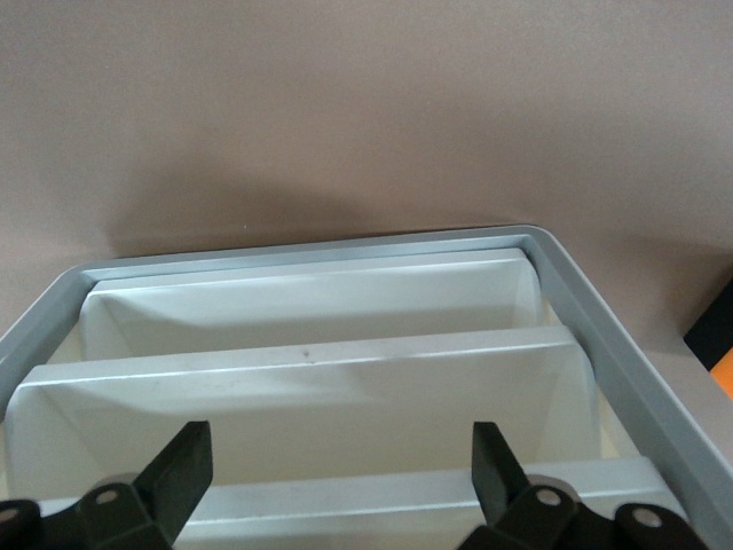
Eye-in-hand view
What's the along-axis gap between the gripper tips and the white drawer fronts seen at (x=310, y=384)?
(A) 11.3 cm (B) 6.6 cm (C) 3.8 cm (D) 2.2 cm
(C)
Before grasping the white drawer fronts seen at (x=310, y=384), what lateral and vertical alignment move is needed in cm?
1.7 cm to the left, 1.2 cm up.
